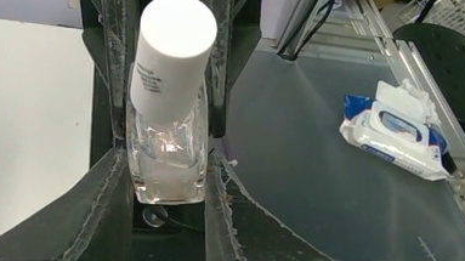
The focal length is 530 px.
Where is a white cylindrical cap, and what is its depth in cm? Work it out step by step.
Location: (176, 21)
Endpoints: (136, 53), (205, 65)
Size in pixels = sqrt((205 - 136)**2 + (65 - 53)**2) = 70 px
Real size ~ 1.5 cm
Distance = focal length * real size / size in pixels = 530 * 1.5 / 70 = 11.4 cm
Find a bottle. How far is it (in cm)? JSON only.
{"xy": [165, 122], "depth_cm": 12.5}
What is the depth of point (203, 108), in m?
0.14
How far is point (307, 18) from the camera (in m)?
0.85
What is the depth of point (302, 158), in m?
0.76
